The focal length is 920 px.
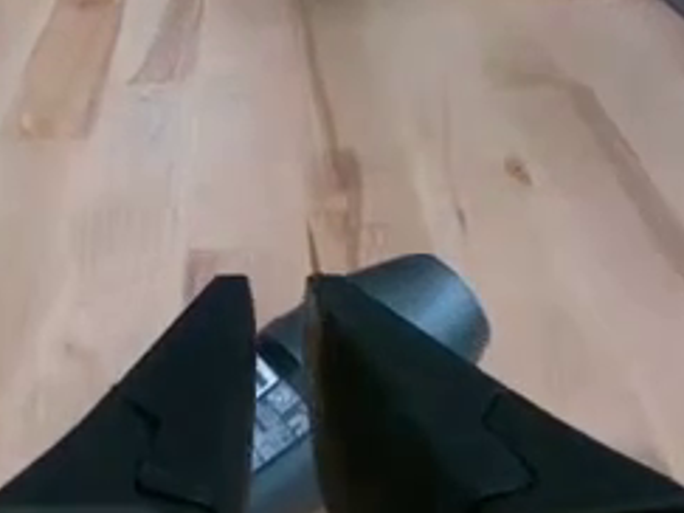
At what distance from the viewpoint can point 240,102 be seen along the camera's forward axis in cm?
40.6

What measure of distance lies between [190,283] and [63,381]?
57 mm

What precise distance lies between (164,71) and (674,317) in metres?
0.249

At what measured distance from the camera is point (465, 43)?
45.8 centimetres

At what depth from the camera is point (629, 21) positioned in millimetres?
480

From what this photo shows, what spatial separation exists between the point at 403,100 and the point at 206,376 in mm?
344

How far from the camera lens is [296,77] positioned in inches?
16.79

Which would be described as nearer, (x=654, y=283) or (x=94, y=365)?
(x=94, y=365)

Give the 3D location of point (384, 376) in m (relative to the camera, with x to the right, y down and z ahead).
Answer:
(0.003, 0.010, 0.081)

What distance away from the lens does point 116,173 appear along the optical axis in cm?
36.0

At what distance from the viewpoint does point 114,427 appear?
6.9cm

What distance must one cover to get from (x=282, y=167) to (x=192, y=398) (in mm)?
297

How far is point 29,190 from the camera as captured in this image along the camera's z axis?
350 mm

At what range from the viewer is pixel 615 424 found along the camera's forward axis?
27.0 cm

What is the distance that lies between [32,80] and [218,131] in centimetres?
10.5

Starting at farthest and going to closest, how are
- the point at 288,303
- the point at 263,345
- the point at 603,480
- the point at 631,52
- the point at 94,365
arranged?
1. the point at 631,52
2. the point at 288,303
3. the point at 94,365
4. the point at 263,345
5. the point at 603,480

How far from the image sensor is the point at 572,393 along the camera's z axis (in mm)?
277

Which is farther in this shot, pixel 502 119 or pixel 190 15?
pixel 190 15

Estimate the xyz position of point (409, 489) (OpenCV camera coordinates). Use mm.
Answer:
(5, 18, 74)

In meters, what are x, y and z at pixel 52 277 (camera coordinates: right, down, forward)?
(-0.100, 0.008, 0.309)

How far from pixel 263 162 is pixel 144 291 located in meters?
0.087

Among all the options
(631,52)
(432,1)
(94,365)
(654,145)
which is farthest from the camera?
(432,1)

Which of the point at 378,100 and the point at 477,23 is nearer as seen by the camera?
the point at 378,100
